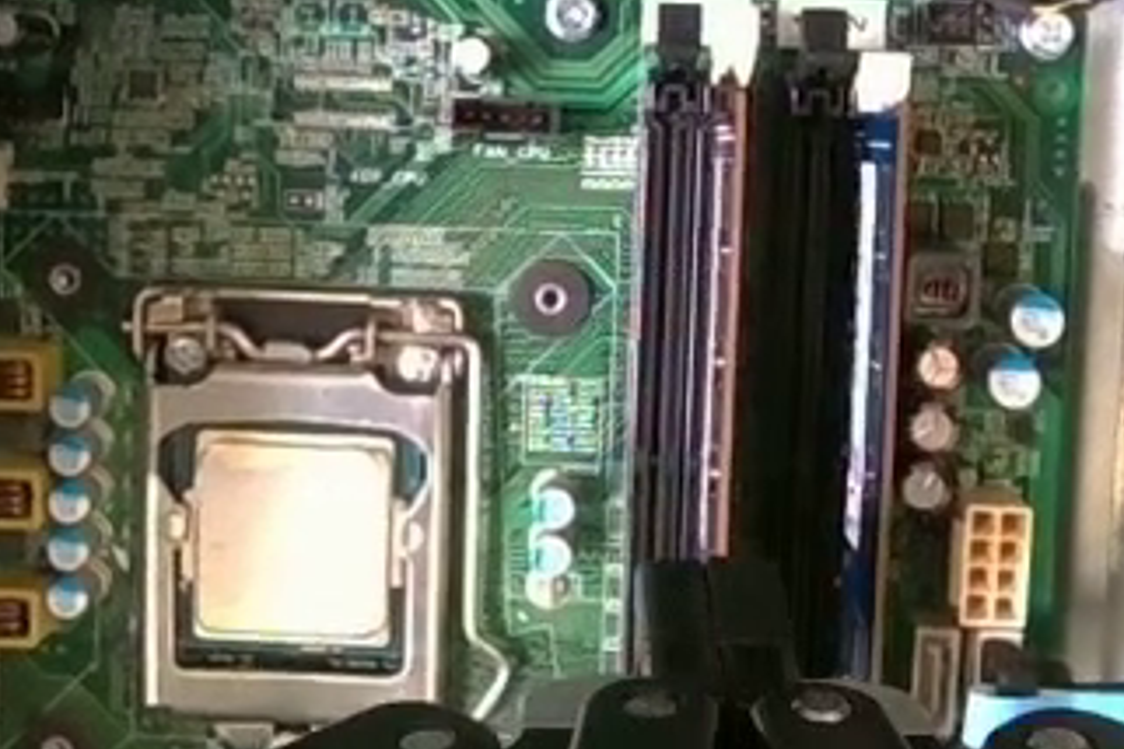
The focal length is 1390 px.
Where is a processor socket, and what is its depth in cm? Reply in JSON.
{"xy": [309, 414], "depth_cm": 20.9}
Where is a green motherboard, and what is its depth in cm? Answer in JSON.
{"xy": [92, 355], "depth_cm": 21.3}
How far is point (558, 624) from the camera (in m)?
0.22
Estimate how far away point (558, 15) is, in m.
0.21
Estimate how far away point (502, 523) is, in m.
0.21
